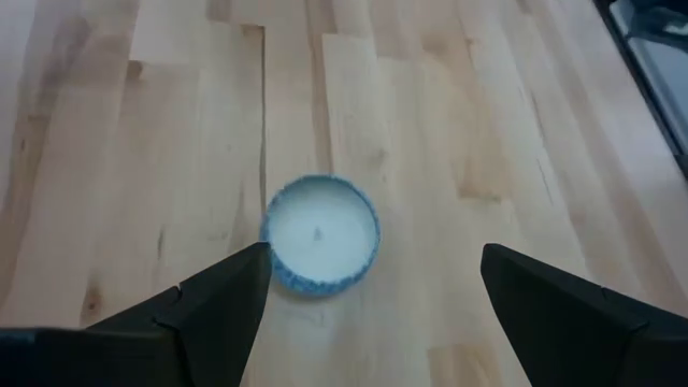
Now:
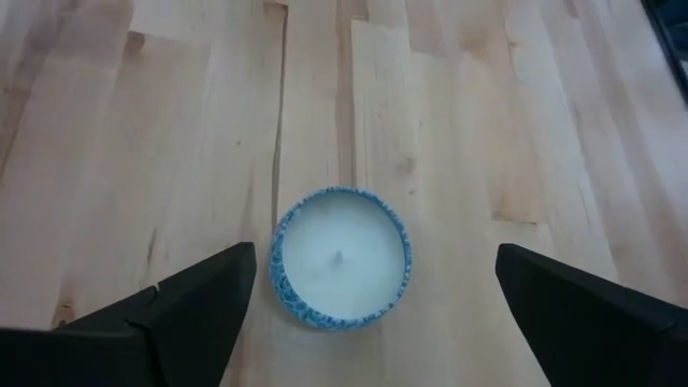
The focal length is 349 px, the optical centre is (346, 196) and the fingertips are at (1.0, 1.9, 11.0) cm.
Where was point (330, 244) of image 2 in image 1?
[310, 222]
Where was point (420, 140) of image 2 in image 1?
[389, 134]
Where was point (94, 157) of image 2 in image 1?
[107, 169]
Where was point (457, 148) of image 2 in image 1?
[423, 139]
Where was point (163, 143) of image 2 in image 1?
[165, 153]
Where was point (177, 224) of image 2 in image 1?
[181, 220]
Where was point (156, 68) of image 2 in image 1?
[155, 90]
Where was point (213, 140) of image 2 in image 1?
[207, 148]
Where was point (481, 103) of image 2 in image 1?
[443, 98]
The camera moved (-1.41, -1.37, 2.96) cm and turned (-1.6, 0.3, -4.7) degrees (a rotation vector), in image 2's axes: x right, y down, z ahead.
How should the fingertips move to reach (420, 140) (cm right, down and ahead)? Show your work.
Same point in image 1: (389, 134)
Lens distortion: small
Corrected for the turn = (389, 134) rotated by (1.6, -0.3, 4.7) degrees = (393, 128)
Shift in x = 393 - 420 = -27 px
Pixels from centre = 393 - 346 = 47 px
Depth = (focal length × move right - pixels from centre × move ahead) / shift = (349 × (-1.41) - 47 × 2.96) / (-27) = (-492.09 - 139.12) / (-27) = -631.21 / (-27) = 23.4 cm
Right of the camera = (x - centre x) × depth / focal length = (420 - 346) × 23.4 / 349 = 5.0 cm
Down from the camera = (y - centre y) × depth / focal length = (140 - 196) × 23.4 / 349 = -3.8 cm
Offset = (right, down, depth) - fingertips = (5.0, -3.8, 23.4) - (1.0, 1.9, 11.0) = (4.0, -5.7, 12.4) cm
If I closed now, would that point be between the fingertips? no
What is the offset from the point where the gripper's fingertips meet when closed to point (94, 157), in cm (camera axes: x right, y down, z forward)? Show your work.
Same point in image 1: (107, 169)
Lens distortion: small
Corrected for the turn = (107, 169) rotated by (1.6, -0.3, 4.7) degrees = (107, 139)
Shift in y = 139 - 157 = -18 px
Pixels from centre = 139 - 196 = -57 px
Depth = (focal length × move down - pixels from centre × move ahead) / shift = (349 × (-1.37) - (-57) × 2.96) / (-18) = (-478.13 - (-168.72)) / (-18) = -309.41 / (-18) = 17.2 cm
Right of the camera ≈ -12.6 cm
Down from the camera ≈ -1.9 cm
Offset = (right, down, depth) - fingertips = (-12.6, -1.9, 17.2) - (1.0, 1.9, 11.0) = (-13.6, -3.8, 6.2) cm
If I closed now, would that point be between the fingertips? no
